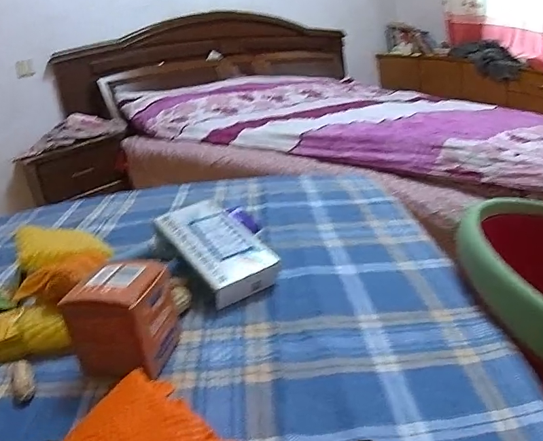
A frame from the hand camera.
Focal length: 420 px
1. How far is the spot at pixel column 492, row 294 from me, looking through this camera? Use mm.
Depth: 229 millimetres.
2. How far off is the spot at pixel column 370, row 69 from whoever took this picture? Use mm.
Maybe 3410 millimetres.
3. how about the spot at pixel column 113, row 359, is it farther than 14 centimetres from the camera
Yes.
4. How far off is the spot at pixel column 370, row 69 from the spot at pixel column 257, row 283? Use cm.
Looks like 354.3 centimetres.
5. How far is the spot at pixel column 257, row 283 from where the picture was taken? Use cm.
The camera is 26.8 centimetres from the spot at pixel column 257, row 283.
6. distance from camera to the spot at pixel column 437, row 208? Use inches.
Approximately 30.1 inches.
